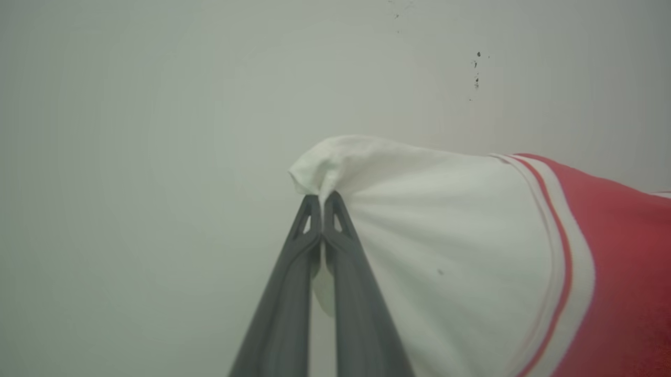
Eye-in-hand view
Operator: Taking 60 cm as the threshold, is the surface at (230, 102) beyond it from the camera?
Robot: no
